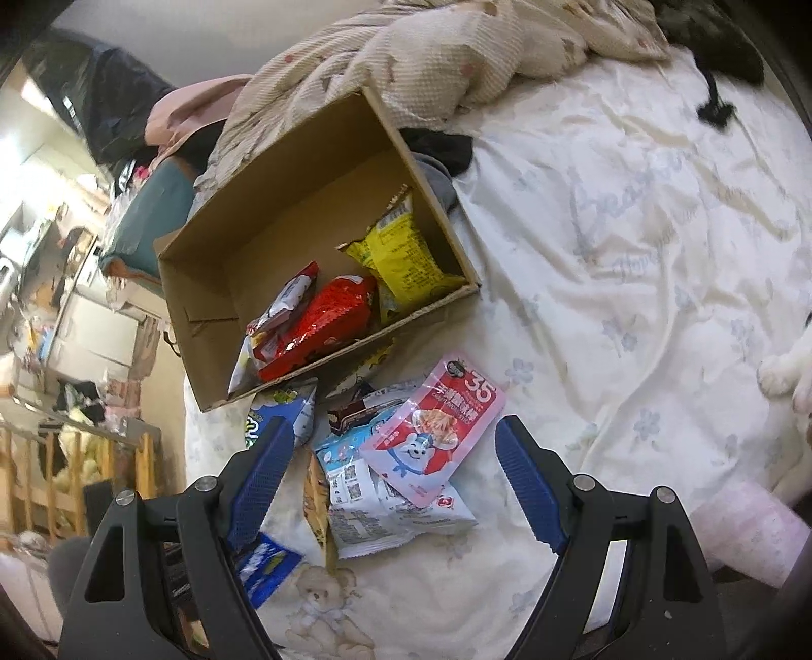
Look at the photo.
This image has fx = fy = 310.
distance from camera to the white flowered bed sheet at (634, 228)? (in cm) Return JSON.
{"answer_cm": 19.2}
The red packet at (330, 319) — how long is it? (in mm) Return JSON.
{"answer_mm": 126}
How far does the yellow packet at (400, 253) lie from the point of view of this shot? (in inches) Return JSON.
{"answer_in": 9.1}
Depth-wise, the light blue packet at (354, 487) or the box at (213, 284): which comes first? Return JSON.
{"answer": "light blue packet"}
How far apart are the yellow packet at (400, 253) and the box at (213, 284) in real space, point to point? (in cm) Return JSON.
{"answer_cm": 25.4}
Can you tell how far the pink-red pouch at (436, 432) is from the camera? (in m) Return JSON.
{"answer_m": 0.210}
